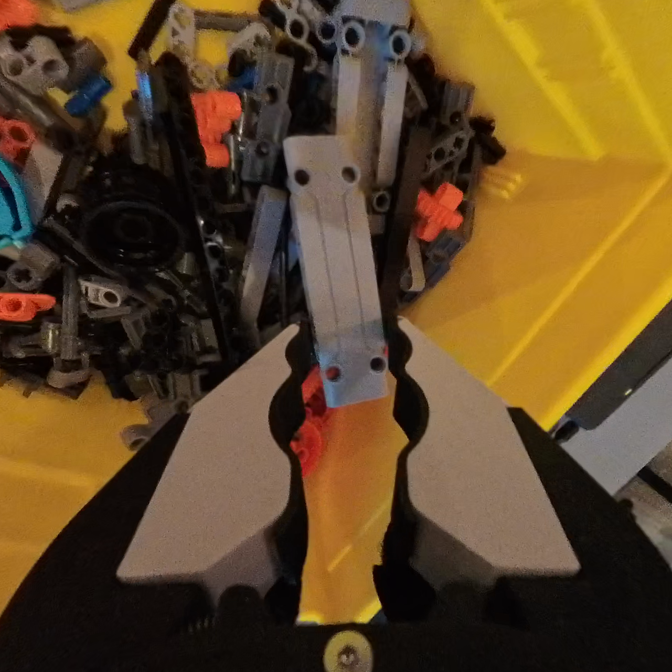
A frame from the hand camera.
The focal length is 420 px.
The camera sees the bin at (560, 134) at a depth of 15 cm.
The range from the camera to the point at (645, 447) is 37 cm.
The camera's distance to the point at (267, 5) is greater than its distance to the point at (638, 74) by 3 cm.
